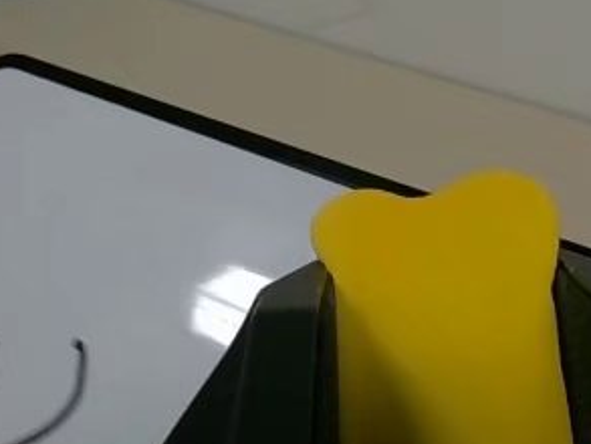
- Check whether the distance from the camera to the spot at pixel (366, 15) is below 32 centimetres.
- No.
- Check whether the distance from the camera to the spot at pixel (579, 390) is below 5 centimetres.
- No.
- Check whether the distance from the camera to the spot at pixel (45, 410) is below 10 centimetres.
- No.
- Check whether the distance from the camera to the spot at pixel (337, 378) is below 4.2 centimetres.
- No.
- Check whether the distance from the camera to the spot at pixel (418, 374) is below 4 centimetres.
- No.
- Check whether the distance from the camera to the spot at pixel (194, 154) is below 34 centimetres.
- Yes.
